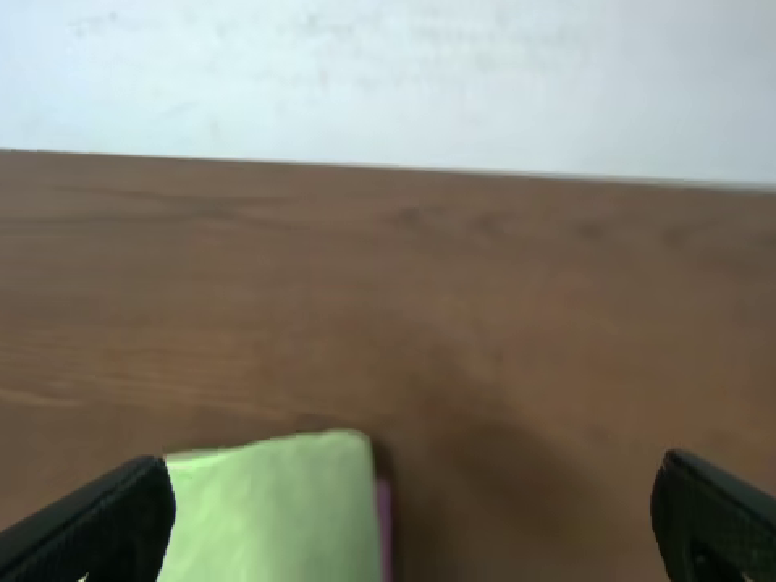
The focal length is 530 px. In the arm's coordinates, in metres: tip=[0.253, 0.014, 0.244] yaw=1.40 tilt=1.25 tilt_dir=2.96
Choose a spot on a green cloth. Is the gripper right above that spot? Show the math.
Green cloth: pixel (275, 524)
Going straight down, the gripper lands: below the image
Offset right in the image ≈ -0.057 m
Offset up in the image ≈ 0.060 m
Image right, in the arm's axes = (cos(yaw), sin(yaw)) = (cos(1.40), sin(1.40)) = (0.170, 0.985)
Image up, in the arm's axes = (-sin(yaw), cos(yaw)) = (-0.985, 0.170)
Move = offset right × image right + offset up × image up = -0.057 × (0.170, 0.985) + 0.060 × (-0.985, 0.170) = (-0.069, -0.046) m
Goal = tip + move = (0.253, 0.014) + (-0.069, -0.046) = (0.184, -0.032) m
Length of the move = √((-0.069)² + (-0.046)²) = 0.083 m
Lined up (within 0.02 m)? 0.083 ≥ 0.02, so no
